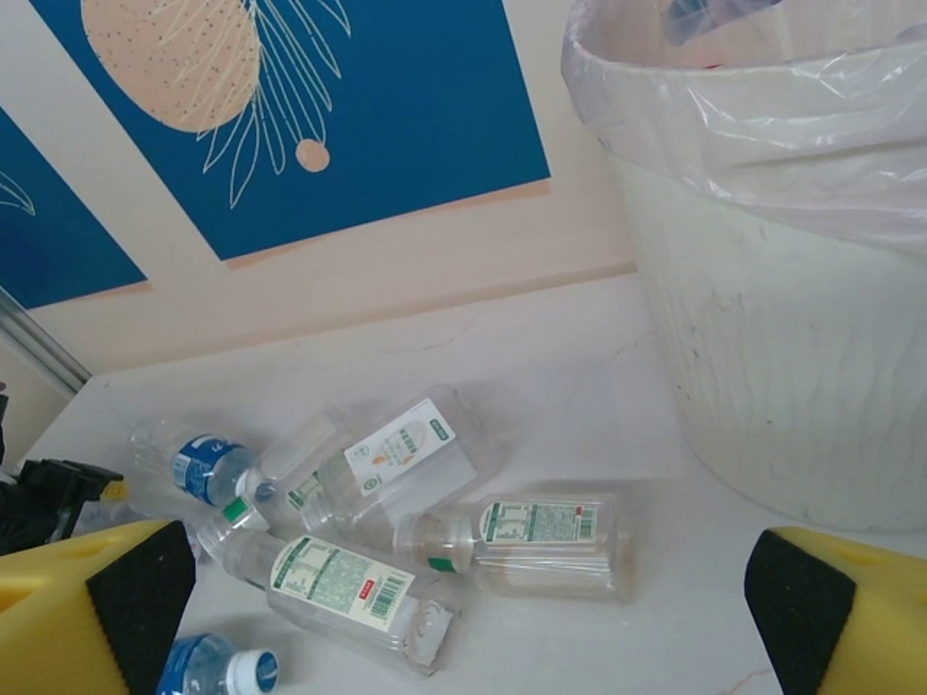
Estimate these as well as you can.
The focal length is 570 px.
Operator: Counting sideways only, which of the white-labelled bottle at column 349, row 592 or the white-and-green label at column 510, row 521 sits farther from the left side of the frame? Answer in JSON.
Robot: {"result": "the white-and-green label"}
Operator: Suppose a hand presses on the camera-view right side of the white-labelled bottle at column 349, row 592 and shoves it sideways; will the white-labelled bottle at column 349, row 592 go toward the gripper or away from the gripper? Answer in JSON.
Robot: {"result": "away from the gripper"}
